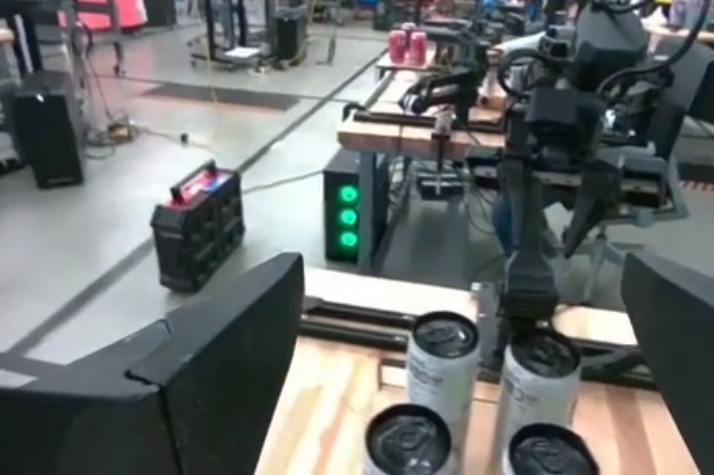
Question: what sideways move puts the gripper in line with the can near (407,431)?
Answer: left by 0.7 in

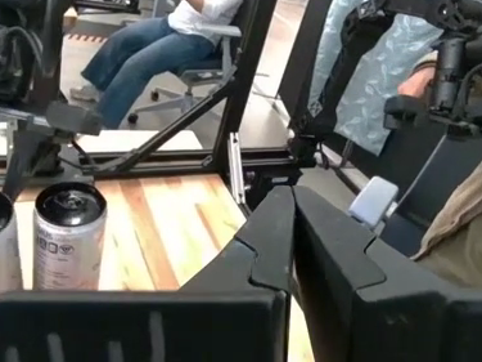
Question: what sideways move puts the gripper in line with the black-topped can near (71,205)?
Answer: left by 6.3 in

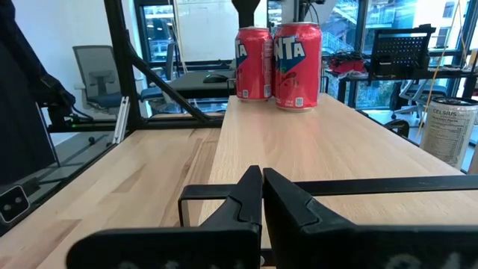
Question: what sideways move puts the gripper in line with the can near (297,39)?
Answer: right by 2.4 in

